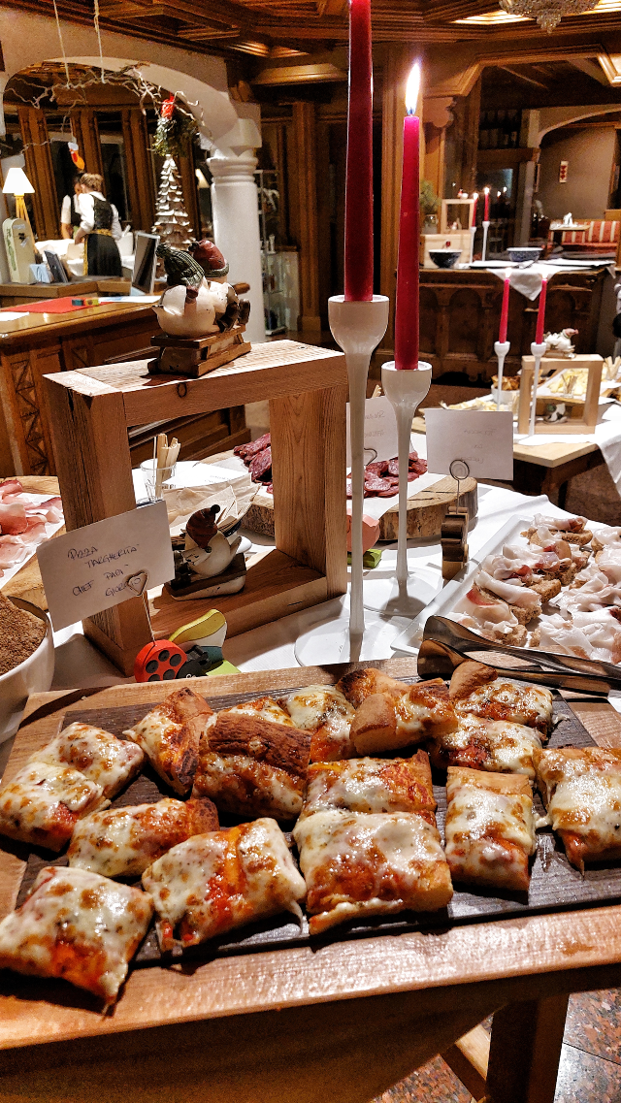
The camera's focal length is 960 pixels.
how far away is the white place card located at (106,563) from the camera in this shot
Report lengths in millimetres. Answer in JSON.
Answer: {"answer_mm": 741}
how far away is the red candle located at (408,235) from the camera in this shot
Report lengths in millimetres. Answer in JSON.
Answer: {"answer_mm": 783}
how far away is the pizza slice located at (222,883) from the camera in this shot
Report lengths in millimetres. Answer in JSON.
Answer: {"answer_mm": 543}
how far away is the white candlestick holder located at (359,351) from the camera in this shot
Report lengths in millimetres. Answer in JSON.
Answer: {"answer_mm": 737}
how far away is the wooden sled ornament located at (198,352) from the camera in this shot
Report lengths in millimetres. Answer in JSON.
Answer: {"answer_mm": 800}
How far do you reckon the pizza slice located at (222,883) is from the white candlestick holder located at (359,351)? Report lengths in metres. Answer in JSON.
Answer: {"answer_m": 0.402}
